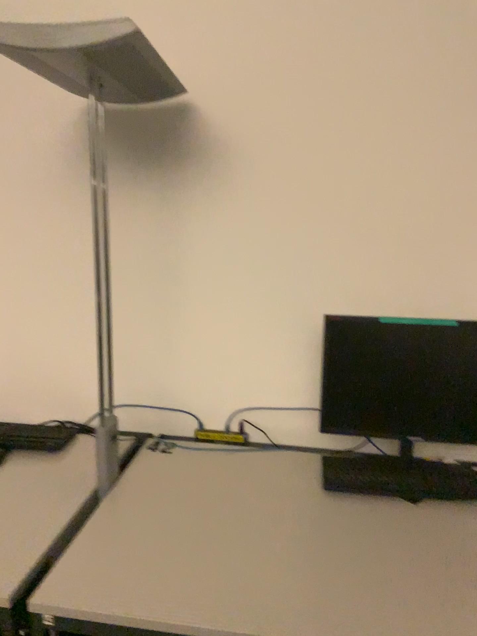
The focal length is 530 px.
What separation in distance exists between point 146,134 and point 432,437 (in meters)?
1.32

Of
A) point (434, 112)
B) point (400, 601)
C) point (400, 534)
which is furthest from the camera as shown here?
point (434, 112)

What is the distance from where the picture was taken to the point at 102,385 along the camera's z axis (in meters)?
1.64

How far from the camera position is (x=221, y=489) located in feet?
5.00

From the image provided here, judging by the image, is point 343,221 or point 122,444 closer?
point 343,221

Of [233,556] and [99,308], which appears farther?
[99,308]

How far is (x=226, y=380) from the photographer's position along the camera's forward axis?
1.91 meters

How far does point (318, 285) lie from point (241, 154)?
0.51m

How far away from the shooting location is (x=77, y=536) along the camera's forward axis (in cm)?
130

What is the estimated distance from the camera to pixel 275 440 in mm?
1908

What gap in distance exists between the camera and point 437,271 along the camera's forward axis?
1717 mm

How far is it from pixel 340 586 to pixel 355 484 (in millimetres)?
404

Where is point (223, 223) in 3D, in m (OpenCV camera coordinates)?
(-0.05, -0.30, 1.80)

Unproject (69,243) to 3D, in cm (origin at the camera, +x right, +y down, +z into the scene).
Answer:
(-60, -24, 190)

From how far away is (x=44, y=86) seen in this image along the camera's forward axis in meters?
1.78

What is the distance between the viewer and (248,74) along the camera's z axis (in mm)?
1681

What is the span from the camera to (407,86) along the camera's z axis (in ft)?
5.31

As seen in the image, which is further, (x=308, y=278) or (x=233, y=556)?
(x=308, y=278)

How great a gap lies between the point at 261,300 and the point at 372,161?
58 centimetres

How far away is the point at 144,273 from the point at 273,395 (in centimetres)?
63

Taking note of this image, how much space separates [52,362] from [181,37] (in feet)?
4.05

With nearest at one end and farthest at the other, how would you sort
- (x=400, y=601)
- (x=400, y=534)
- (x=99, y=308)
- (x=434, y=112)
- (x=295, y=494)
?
(x=400, y=601)
(x=400, y=534)
(x=295, y=494)
(x=434, y=112)
(x=99, y=308)

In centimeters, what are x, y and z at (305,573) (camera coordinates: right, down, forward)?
(15, 59, 119)
